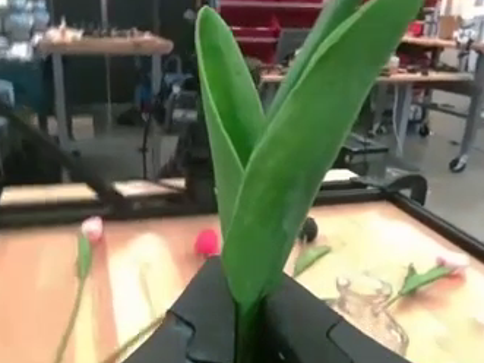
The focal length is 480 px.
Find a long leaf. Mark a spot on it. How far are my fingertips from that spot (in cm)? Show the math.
Where the fingertips would meet: pixel (245, 272), depth ≈ 10.9 cm
Long leaf: pixel (309, 128), depth ≈ 8.0 cm
Forward = object depth - fingertip depth = 8.0 - 10.9 = -2.9 cm
Right of the fingertips ≈ 0.8 cm
Down from the fingertips ≈ -2.9 cm
Distance = √(forward² + right² + down²) = √((-2.9)² + 0.8² + (-2.9)²) = 4.2 cm
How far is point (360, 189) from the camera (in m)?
0.915
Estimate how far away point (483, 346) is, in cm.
51.6
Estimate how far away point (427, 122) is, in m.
4.478
